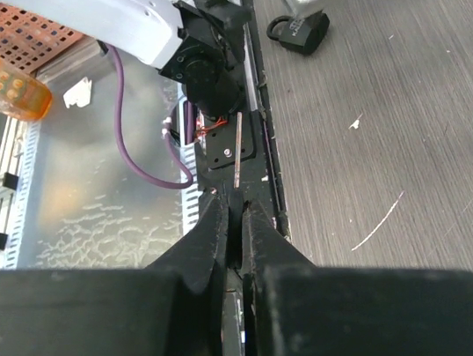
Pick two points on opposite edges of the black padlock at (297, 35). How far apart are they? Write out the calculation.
Physical size: about 7.9 cm
Opposite edges: (270, 38), (326, 32)
Size in the image = sqrt((326 - 270)^2 + (38 - 32)^2) = 56 px
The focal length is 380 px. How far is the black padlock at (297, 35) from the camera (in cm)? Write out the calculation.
Distance = focal length * physical size / size in the image = 380 * 7.9 / 56 = 53.6 cm
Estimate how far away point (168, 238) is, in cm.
49.6
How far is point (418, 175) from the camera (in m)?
0.384
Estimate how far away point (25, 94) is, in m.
0.717
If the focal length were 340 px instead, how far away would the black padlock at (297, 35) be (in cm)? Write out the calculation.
Distance = focal length * physical size / size in the image = 340 * 7.9 / 56 = 48.0 cm
